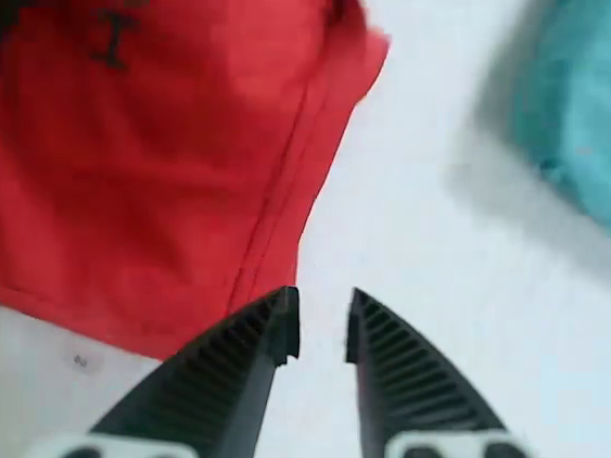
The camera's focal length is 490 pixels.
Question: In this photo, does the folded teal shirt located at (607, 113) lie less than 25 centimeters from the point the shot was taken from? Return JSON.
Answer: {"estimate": true}

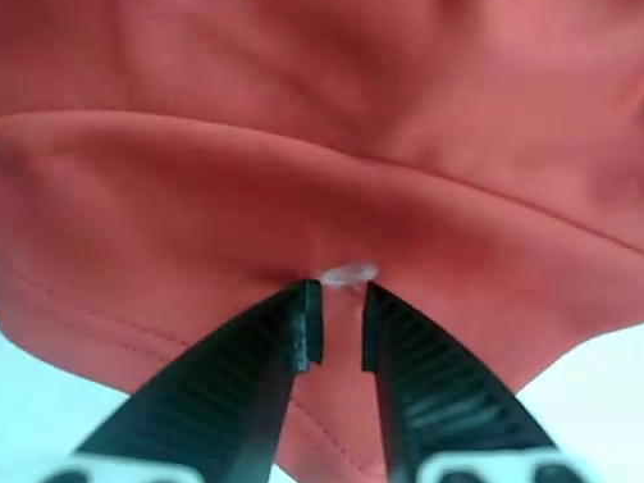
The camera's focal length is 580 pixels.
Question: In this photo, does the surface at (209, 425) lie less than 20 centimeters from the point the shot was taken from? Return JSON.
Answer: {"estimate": true}

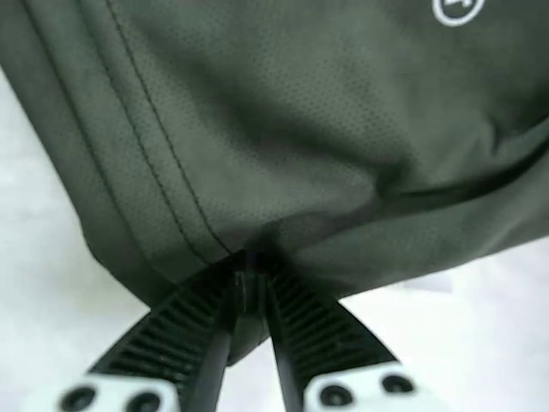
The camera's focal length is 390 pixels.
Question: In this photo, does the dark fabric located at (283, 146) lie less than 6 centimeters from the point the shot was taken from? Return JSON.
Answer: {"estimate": false}

